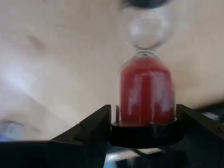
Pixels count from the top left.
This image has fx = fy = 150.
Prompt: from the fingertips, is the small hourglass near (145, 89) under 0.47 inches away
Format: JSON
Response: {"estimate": false}

